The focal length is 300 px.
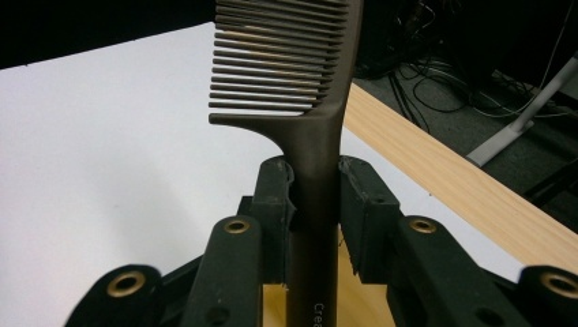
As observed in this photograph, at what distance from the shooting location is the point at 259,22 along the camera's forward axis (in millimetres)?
86

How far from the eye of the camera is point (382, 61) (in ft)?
4.95

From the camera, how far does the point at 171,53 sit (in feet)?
1.28

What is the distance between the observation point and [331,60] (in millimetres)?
87

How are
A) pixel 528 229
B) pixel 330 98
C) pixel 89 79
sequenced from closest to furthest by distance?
pixel 330 98 < pixel 528 229 < pixel 89 79

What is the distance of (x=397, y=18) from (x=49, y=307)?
163.1cm

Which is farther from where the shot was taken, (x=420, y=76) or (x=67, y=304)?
(x=420, y=76)

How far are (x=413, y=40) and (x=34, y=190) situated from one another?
174.0 cm

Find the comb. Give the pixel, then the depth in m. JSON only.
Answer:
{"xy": [307, 128], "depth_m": 0.084}

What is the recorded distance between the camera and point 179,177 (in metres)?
0.26

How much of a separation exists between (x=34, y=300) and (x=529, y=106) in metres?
1.59

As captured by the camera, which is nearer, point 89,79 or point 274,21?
point 274,21

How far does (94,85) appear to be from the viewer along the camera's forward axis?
1.104 ft

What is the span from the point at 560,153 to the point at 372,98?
137.7cm

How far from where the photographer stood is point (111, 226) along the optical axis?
22.7 centimetres

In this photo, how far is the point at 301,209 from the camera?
0.292 feet

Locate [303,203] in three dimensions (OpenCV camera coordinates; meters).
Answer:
(0.004, 0.012, 0.089)

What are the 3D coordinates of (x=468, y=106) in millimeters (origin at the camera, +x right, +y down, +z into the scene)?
(879, -274, 1440)
